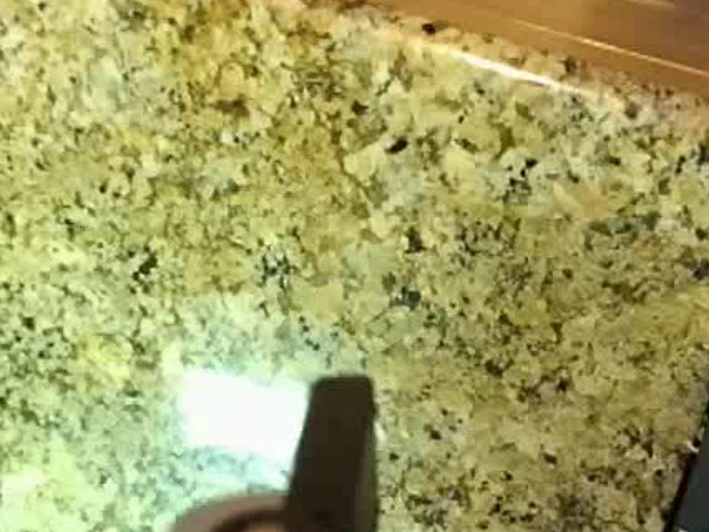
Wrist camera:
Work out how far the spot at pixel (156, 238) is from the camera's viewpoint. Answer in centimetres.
Roughly 74.9cm.
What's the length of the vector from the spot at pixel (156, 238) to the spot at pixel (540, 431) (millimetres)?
I'd say 257mm.
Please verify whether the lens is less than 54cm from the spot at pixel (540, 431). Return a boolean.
False
